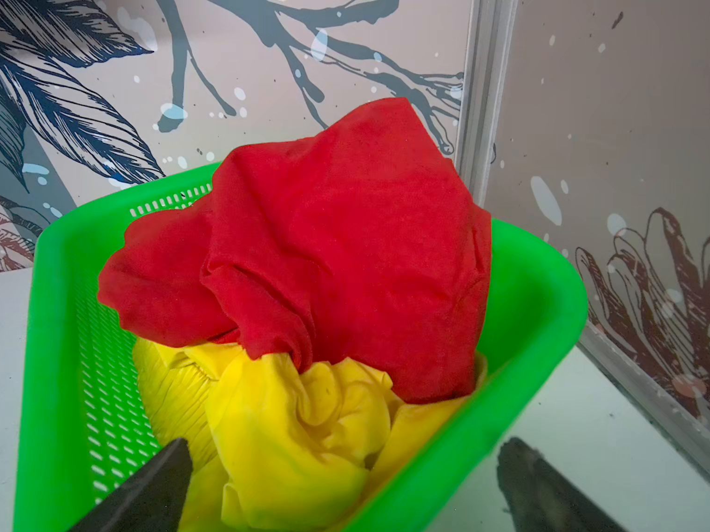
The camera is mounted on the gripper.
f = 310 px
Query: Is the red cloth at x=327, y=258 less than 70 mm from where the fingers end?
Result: No.
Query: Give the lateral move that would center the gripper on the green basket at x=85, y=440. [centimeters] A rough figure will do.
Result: left 11
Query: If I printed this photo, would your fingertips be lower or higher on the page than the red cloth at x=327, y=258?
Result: Lower.
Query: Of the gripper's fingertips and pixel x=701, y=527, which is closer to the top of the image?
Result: The gripper's fingertips.
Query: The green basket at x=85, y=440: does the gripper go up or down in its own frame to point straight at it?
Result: down
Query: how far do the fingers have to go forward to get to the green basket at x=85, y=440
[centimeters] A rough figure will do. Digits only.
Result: 3
